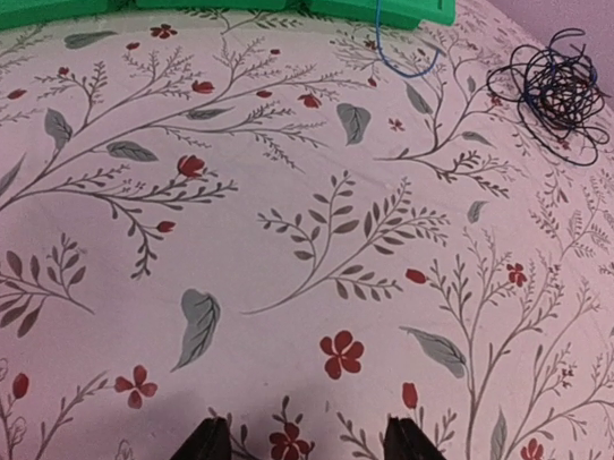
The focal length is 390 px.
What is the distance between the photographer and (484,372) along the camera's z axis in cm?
13.8

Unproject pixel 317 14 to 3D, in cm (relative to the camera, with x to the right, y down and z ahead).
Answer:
(0.8, -16.1, 25.8)

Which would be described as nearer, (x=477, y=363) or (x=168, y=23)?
(x=477, y=363)

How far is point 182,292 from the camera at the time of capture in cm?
12.3

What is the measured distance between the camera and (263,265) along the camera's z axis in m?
0.137

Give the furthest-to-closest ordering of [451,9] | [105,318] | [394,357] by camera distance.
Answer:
[451,9] → [394,357] → [105,318]

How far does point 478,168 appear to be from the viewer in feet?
0.683

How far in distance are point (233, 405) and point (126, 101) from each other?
140 mm

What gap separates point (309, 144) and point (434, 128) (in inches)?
3.38

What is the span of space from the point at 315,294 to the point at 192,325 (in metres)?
0.045

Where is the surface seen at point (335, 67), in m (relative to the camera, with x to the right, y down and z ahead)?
(0.018, -0.099, 0.221)

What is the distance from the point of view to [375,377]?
0.125m

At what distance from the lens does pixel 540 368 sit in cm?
14.6

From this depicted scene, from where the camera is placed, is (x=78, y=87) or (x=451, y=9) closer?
(x=78, y=87)

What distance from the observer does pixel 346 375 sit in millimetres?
123

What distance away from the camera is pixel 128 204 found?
0.440ft

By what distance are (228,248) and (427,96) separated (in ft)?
0.564

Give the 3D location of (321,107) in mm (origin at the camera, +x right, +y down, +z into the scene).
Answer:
(7, -64, 195)

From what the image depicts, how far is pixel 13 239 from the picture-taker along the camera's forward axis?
0.369 ft

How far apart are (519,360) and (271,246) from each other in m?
0.118

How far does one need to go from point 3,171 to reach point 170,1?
0.150 meters

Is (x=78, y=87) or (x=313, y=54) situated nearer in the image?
(x=78, y=87)

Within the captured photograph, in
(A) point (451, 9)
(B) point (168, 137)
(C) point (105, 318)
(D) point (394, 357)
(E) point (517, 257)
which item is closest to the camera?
(C) point (105, 318)
